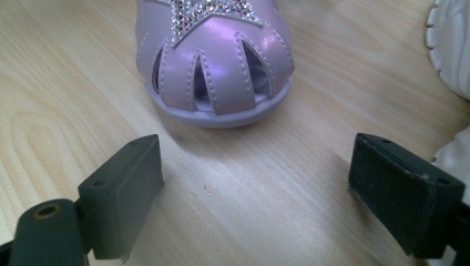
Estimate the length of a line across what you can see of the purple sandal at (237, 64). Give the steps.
Real size ≈ 6.1 cm
Edge pixels: (138, 64), (293, 64)
Size in the image = 293 − 138 = 155 px
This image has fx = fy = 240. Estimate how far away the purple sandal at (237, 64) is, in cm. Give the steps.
Distance from the camera = focal length × real size / size in the image = 240 × 6.1 / 155 = 9.4 cm
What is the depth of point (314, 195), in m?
0.100
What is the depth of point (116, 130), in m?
0.116
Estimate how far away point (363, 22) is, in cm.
15.1
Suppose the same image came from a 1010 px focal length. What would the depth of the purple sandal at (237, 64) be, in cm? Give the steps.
Distance from the camera = focal length × real size / size in the image = 1010 × 6.1 / 155 = 39.7 cm
